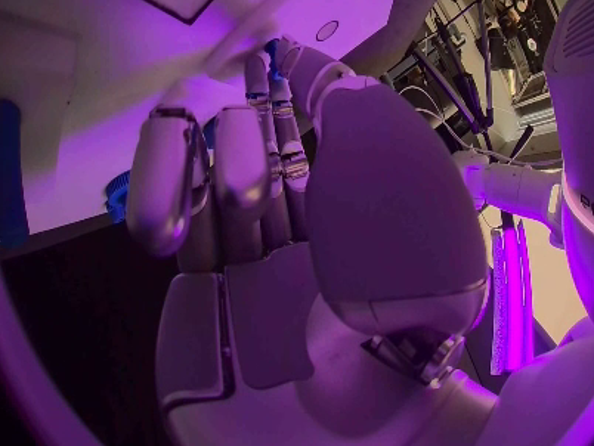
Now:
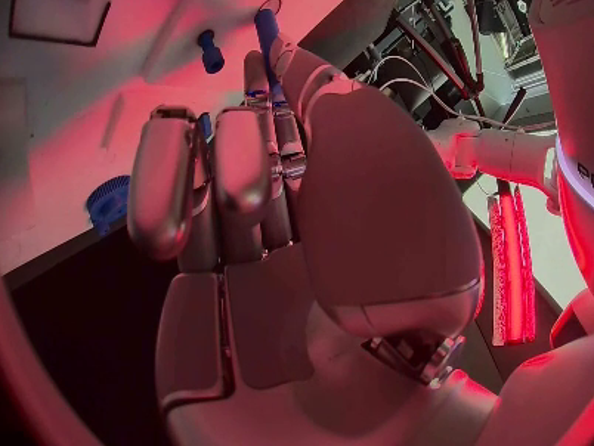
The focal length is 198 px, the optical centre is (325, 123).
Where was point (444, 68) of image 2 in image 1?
[455, 100]
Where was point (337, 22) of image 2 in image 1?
[368, 49]
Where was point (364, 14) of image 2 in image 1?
[390, 43]
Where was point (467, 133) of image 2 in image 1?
[477, 166]
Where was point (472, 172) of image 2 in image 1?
[479, 202]
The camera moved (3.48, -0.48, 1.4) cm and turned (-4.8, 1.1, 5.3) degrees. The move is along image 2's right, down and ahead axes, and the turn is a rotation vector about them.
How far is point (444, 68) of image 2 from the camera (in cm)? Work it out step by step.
Match in image 1: (455, 100)
Lens distortion: too large to triangulate
Estimated depth: about 57.6 cm
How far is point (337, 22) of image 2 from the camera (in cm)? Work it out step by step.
Match in image 1: (368, 49)
Lens distortion: too large to triangulate
Estimated depth: about 28.4 cm
